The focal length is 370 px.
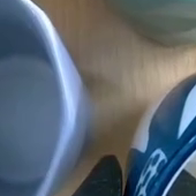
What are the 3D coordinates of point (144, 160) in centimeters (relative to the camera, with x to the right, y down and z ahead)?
(1.1, 1.4, 8.5)

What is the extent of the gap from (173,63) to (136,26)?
0.032m

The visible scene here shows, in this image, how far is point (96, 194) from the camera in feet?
0.255

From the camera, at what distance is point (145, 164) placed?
0.084 m

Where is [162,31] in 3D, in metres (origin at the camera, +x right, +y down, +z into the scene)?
(0.026, -0.026, 0.150)

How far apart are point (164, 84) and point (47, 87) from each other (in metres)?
0.059

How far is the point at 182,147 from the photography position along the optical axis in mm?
73

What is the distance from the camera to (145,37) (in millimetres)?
185

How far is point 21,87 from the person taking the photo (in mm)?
192

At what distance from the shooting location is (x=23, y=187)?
7.22 inches

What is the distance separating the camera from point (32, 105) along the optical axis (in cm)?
19.3

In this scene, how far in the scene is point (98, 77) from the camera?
0.190 m

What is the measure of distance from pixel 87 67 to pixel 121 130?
37 mm

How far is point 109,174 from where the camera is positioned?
9.0 cm

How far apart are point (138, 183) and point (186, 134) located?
0.016 metres

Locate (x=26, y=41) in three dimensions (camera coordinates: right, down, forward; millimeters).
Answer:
(-33, -26, 169)
